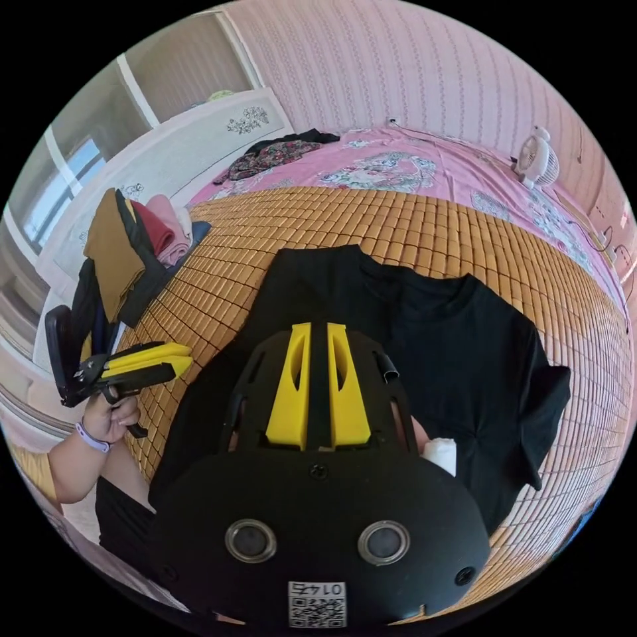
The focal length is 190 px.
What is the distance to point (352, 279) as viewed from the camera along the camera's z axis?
0.272 m

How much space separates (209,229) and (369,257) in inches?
19.88

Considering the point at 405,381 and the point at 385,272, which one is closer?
the point at 405,381

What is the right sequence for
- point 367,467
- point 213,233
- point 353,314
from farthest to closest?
point 213,233 → point 353,314 → point 367,467

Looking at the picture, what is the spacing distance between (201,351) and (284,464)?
30.9cm

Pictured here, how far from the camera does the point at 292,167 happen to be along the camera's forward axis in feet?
1.940

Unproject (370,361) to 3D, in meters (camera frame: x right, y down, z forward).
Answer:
(0.024, 0.017, 0.086)

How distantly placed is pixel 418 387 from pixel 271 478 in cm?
19.3

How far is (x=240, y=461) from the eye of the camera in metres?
0.045

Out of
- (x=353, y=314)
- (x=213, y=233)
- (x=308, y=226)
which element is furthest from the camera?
(x=213, y=233)

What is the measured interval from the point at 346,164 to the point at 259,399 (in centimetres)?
74.8

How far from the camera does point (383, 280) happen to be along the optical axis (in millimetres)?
258

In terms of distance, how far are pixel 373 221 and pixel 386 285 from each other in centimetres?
16.9

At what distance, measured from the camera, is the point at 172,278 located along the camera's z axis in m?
0.430

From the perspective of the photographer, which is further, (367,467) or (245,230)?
(245,230)

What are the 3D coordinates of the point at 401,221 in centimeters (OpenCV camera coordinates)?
(16.1, -20.5, 31.4)

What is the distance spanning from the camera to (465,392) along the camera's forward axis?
0.168m

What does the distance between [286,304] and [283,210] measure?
307mm

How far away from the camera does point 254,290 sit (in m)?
0.313

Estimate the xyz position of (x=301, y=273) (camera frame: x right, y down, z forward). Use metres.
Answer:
(-0.030, -0.084, 0.297)

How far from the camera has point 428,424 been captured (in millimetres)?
166

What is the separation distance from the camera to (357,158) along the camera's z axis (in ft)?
1.727
